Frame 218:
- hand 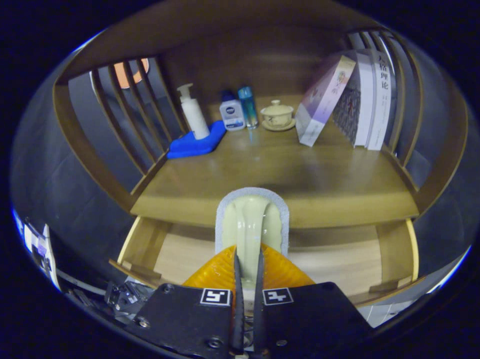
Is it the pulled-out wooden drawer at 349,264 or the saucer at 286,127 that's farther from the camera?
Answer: the saucer
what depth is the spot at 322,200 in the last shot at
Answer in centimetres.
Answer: 20.3 centimetres
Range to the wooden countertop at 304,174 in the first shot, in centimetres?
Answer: 24.9 centimetres
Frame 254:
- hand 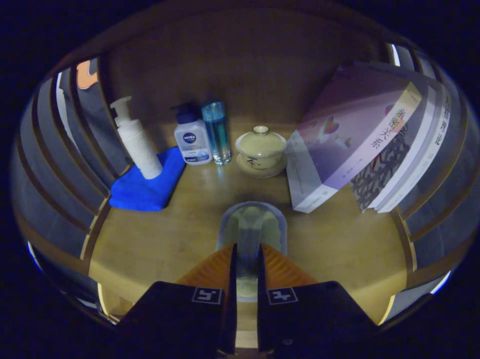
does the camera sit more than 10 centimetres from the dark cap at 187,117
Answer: yes
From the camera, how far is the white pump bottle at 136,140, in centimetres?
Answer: 21.6 centimetres
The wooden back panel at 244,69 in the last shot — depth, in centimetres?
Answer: 18.7 centimetres
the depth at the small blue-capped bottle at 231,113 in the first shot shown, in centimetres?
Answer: 39.7 centimetres
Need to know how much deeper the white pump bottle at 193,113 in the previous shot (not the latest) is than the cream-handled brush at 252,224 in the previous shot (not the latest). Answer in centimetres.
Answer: 23.2 centimetres
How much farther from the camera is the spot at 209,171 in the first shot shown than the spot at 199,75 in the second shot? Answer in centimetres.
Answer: 11.7 centimetres
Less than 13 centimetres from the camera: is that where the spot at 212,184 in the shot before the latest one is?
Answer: no
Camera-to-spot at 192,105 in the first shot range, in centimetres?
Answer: 35.2 centimetres
